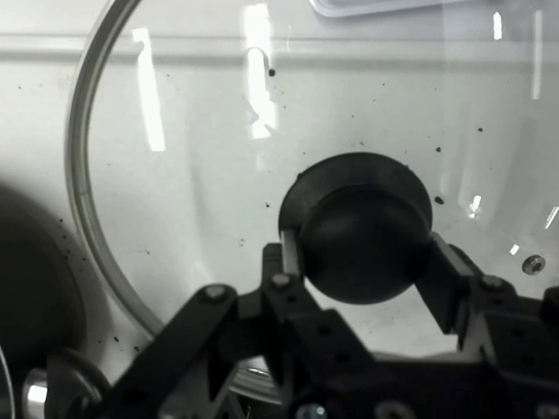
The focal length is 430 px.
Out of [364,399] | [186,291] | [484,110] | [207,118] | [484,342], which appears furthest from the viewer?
[186,291]

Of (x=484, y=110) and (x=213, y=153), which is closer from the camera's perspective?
(x=484, y=110)

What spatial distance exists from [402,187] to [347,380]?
99mm

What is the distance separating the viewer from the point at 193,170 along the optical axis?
321mm

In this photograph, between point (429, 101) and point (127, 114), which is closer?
point (429, 101)

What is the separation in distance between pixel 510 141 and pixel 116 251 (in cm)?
30.1

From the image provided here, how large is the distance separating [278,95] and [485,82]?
0.136 metres

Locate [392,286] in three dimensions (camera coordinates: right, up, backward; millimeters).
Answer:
(41, -28, -157)

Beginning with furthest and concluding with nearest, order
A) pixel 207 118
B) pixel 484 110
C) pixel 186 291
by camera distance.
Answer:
pixel 186 291
pixel 207 118
pixel 484 110

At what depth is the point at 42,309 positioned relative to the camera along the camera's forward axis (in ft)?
0.946

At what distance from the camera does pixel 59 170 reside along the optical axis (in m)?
0.340

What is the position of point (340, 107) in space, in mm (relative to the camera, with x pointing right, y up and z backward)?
(42, 71, -295)

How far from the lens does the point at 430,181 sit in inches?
11.64

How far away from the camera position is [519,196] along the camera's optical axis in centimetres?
28.9

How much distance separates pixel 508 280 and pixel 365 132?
0.145m

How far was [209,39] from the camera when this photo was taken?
0.984 feet

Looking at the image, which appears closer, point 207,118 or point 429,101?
point 429,101

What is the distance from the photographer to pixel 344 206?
0.496 ft

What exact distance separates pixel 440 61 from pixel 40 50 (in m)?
0.285

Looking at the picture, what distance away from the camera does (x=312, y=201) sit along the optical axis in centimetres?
16.2

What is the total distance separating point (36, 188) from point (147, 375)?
313mm

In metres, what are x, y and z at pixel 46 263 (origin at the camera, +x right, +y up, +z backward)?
(-0.169, -0.039, -0.310)

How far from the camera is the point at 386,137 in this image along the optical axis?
0.964 feet
